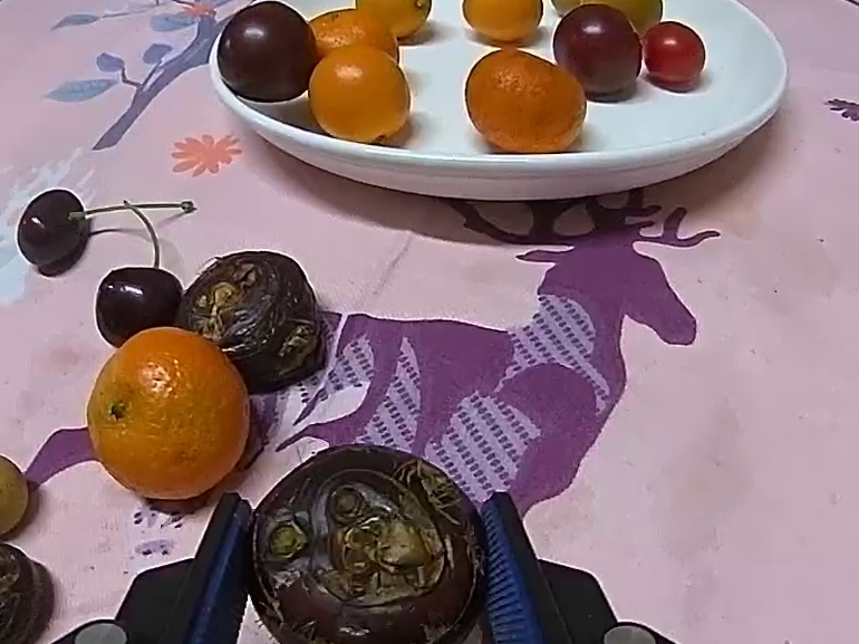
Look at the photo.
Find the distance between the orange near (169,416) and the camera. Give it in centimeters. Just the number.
15.1
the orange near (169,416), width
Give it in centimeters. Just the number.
4.1
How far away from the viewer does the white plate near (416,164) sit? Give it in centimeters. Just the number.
19.6
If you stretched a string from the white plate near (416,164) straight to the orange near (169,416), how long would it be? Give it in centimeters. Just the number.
10.1
